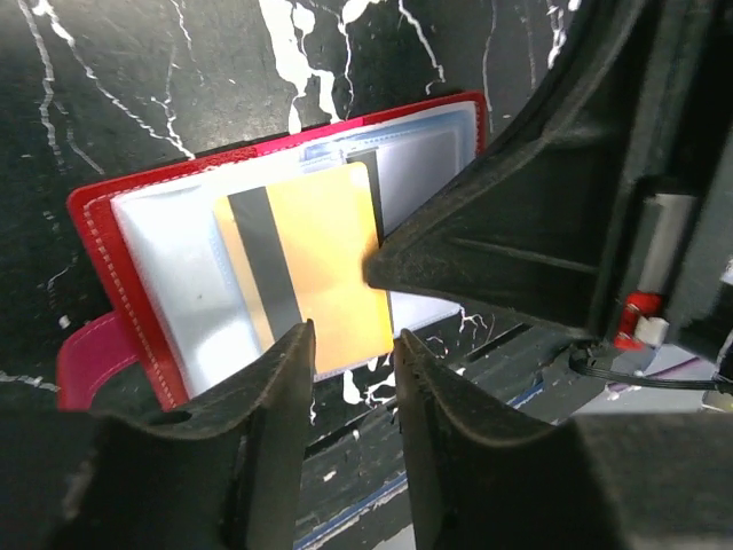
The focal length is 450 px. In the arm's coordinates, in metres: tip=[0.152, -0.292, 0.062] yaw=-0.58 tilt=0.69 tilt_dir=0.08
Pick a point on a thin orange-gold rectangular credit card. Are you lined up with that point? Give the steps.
Thin orange-gold rectangular credit card: at (299, 235)
Spot straight below the gripper: (310, 297)
Gap right in the picture ~ -0.003 m
Gap up in the picture ~ 0.025 m
Picture right, in the arm's axes = (cos(yaw), sin(yaw)) = (cos(-0.58), sin(-0.58)) = (0.836, -0.548)
Picture up, in the arm's axes = (-sin(yaw), cos(yaw)) = (0.548, 0.836)
Move = gap right * picture right + gap up * picture up = -0.003 * (0.836, -0.548) + 0.025 * (0.548, 0.836) = (0.011, 0.023) m
New position = tip + move = (0.152, -0.292) + (0.011, 0.023) = (0.163, -0.269) m
Length of the move = sqrt(0.011**2 + 0.023**2) = 0.025 m
Lined up (within 0.02 m)? 0.025 >= 0.02, so no
